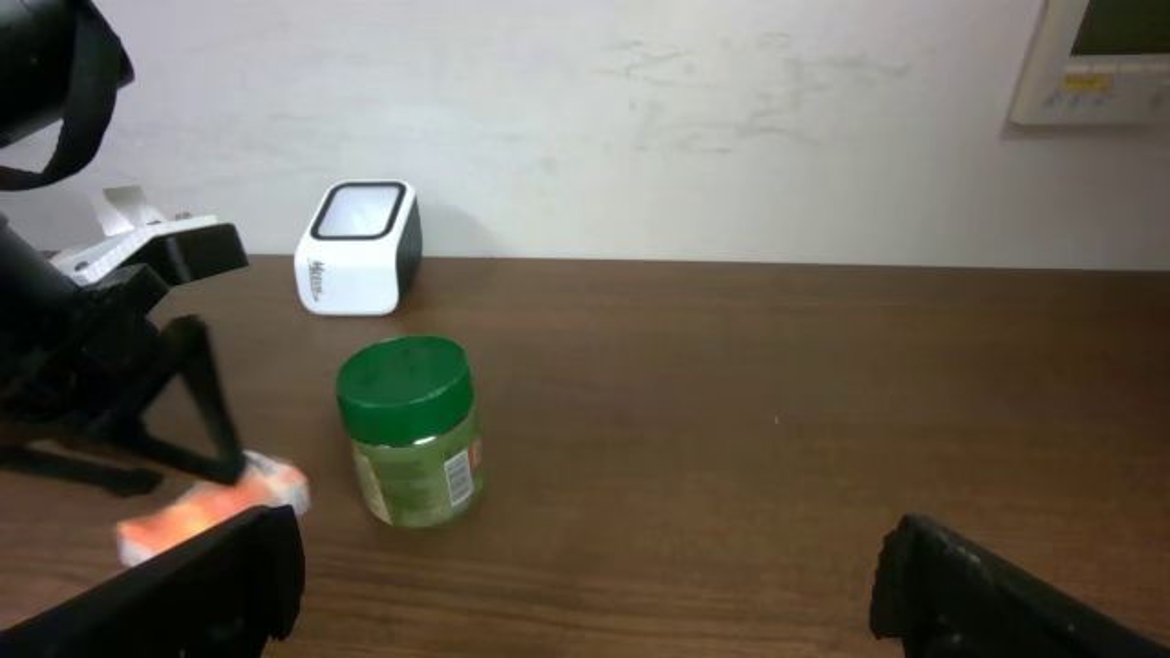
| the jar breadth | 2.4 inches |
